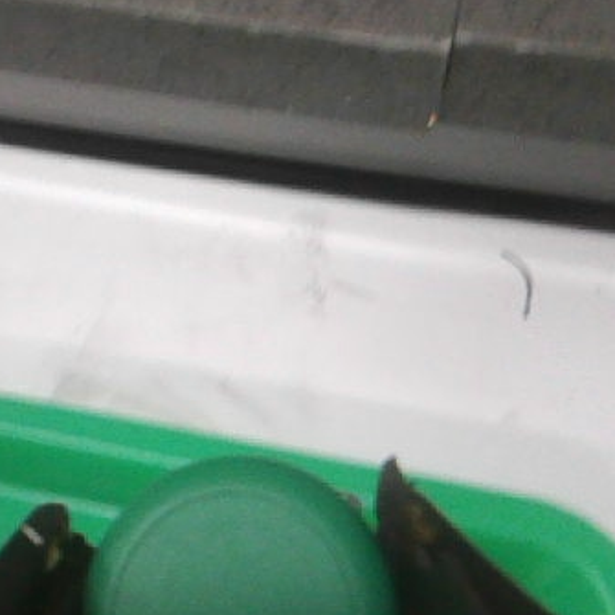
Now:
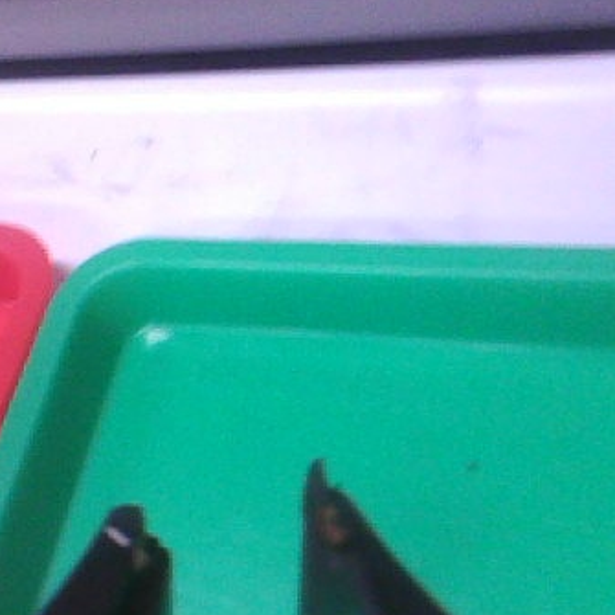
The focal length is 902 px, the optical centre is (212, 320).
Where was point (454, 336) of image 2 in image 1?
hidden
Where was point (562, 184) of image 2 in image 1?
[410, 363]
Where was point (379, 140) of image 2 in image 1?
[216, 268]
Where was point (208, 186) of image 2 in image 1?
[10, 292]
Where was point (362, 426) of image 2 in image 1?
out of view
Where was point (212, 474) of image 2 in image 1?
out of view
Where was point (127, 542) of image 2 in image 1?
on the gripper
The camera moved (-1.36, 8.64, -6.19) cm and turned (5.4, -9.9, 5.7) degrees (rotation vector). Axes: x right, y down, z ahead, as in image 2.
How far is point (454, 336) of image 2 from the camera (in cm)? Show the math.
Match in image 1: hidden, so can't triangulate
Estimated depth ≈ 32.8 cm
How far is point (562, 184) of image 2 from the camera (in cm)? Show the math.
Match in image 1: (410, 363)
Lens distortion: small
Without the rotation = (410, 363) rotated by (-5.4, 9.9, -5.7) degrees = (592, 424)
Parallax in y = 424 - 184 = 240 px
Pixels from centre = 424 - 320 = 104 px
Depth = (focal length * move down - pixels from centre * move ahead) / parallax = (902 * 8.64 - 104 * (-6.19)) / 240 = (7793.28 - (-643.76)) / 240 = 8437.04 / 240 = 35.2 cm
